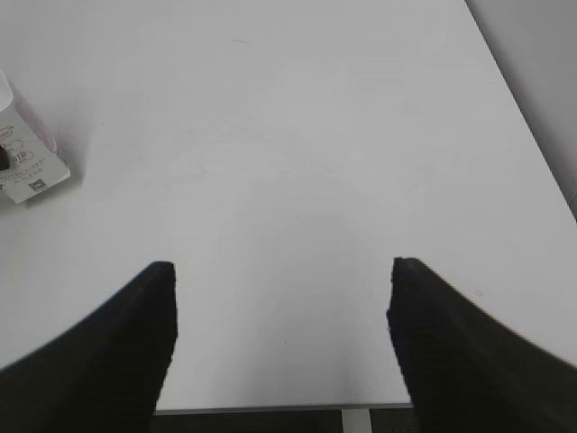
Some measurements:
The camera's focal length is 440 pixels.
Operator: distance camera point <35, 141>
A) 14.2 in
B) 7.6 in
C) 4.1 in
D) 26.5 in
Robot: A)
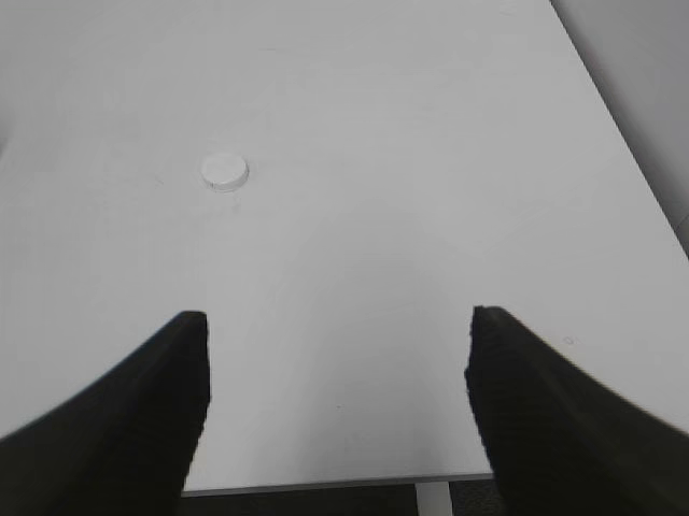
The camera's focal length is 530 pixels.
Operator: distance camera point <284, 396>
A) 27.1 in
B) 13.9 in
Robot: B)
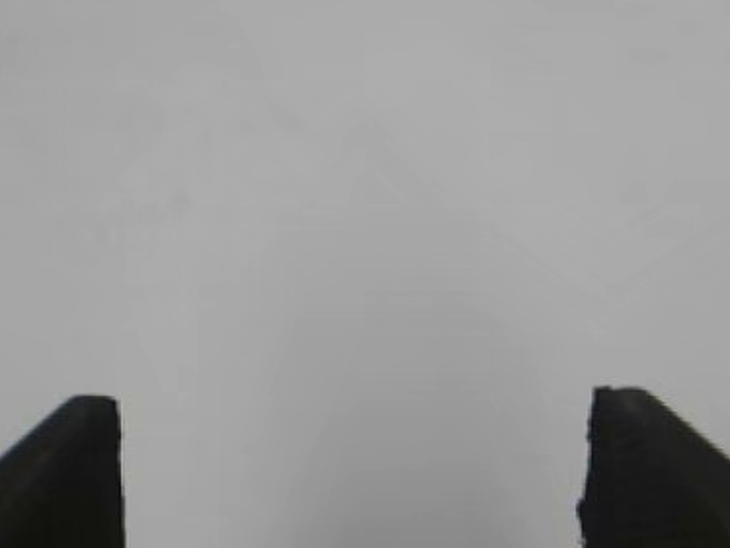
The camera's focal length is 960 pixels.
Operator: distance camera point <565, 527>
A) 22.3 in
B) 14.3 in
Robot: B)
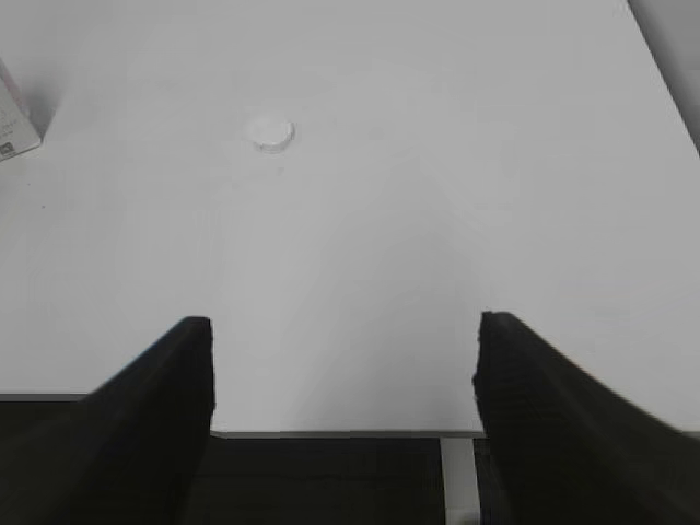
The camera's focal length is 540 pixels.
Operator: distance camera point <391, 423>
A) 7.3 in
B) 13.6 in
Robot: B)
